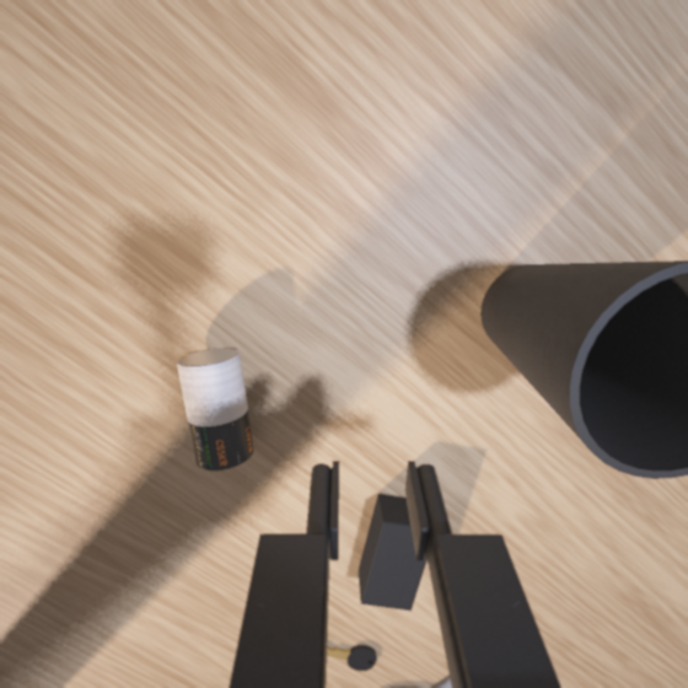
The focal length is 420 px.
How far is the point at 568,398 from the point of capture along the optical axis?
0.443ft

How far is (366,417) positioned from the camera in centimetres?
25.8

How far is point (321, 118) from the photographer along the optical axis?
212 millimetres

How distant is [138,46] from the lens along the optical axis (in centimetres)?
20.0

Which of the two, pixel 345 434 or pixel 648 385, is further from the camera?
pixel 345 434

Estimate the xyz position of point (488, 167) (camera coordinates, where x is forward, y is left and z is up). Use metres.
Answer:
(0.221, -0.077, 0.094)

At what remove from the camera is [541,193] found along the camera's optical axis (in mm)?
225

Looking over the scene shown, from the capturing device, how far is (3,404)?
0.814 ft

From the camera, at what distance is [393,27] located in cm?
20.2

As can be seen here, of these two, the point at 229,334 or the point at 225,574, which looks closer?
the point at 229,334

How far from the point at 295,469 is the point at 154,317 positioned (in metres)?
0.126

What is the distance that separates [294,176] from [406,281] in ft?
0.272

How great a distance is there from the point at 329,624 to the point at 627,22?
40.4cm

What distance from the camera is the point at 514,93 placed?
211 mm

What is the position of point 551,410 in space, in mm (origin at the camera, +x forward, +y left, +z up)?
(261, -130, -42)

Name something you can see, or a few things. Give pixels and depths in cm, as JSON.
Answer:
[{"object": "battery", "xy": [216, 408], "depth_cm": 21.8}, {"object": "cup", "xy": [619, 361], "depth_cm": 19.7}, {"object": "box", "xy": [390, 558], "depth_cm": 25.3}, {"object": "key", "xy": [355, 656], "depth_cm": 30.7}]

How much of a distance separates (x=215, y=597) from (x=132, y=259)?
0.235 m
